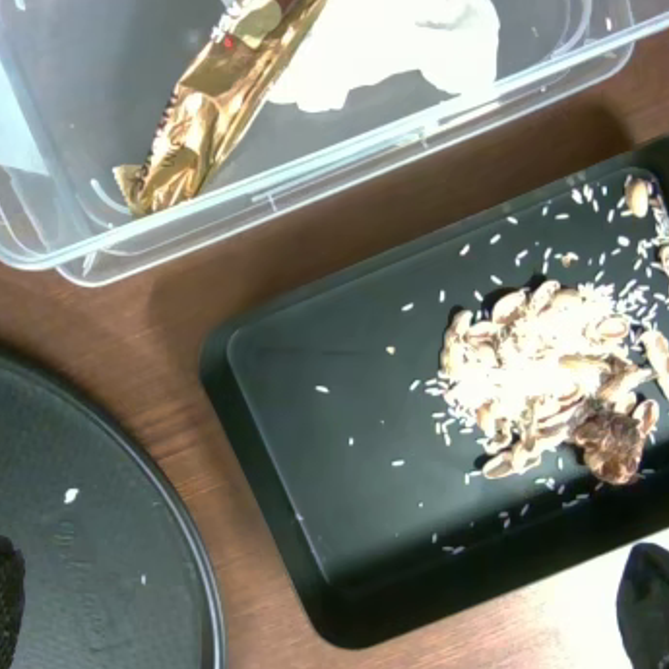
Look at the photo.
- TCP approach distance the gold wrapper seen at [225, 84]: 23.4 centimeters
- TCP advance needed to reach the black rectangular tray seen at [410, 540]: 20.7 centimeters
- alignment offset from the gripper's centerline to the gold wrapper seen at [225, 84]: 4.2 centimeters left, then 6.0 centimeters up
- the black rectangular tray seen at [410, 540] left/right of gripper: right
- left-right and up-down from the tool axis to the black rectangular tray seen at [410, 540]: 5.2 centimeters right, then 17.9 centimeters down
